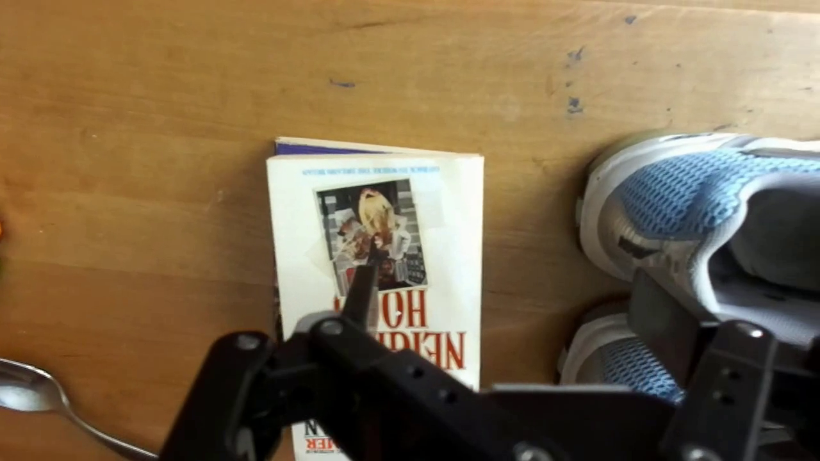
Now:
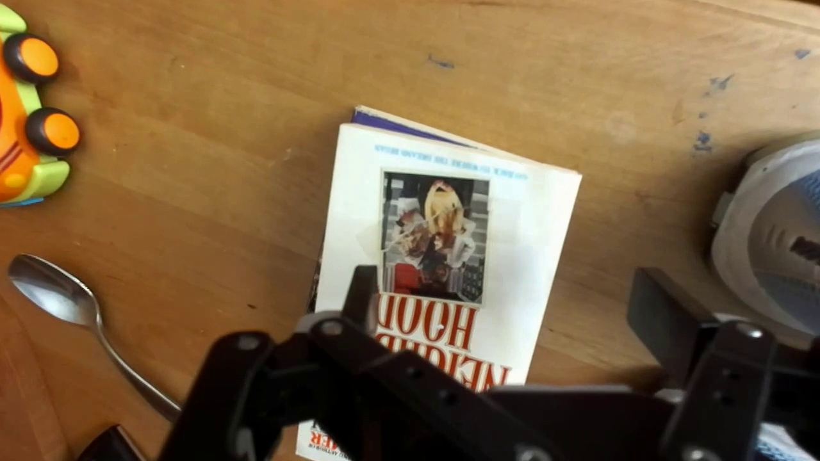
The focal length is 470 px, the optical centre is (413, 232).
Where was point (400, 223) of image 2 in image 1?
[341, 233]
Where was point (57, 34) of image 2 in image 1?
out of view
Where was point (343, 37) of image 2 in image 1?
[247, 78]
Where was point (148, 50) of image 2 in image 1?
[54, 127]
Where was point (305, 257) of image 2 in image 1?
[260, 285]
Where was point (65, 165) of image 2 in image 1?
out of view
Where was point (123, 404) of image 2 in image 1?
out of view
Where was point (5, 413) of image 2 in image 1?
out of view
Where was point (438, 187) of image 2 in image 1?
[367, 194]
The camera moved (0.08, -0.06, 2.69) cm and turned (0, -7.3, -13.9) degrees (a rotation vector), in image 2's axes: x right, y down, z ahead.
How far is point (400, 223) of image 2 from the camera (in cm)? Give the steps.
Match in image 1: (341, 233)
Lens distortion: small
Corrected for the turn = (341, 233) rotated by (0, 7.3, 13.9) degrees = (403, 223)
Parallax in x = 403 - 400 = 3 px, too small to triangulate
Estimated depth ≈ 21.3 cm
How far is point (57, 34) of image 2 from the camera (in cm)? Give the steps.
Match in image 1: out of view, so can't triangulate
Estimated depth ≈ 29.0 cm
